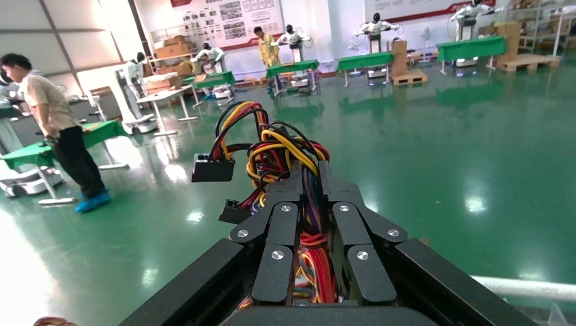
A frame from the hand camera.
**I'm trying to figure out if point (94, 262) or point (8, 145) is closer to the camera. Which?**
point (94, 262)

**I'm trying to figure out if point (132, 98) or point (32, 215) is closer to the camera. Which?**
point (32, 215)

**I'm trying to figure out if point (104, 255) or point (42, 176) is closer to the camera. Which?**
point (104, 255)

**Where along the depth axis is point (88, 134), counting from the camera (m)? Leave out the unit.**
3.95

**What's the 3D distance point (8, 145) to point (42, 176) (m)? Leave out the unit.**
1.07

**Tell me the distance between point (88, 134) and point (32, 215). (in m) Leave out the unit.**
1.17

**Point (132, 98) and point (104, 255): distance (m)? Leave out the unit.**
5.05

